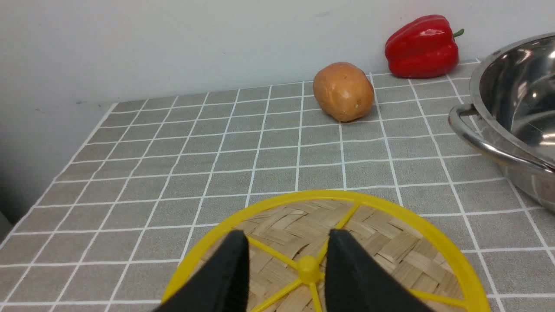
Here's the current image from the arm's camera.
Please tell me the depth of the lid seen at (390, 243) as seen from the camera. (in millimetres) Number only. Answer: 263
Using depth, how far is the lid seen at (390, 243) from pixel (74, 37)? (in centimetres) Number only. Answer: 45.3
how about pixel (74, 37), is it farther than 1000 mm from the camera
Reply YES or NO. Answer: NO.
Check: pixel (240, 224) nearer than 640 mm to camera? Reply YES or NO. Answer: YES.
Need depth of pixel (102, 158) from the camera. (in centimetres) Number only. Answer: 42.4
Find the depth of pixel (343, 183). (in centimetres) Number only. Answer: 34.6
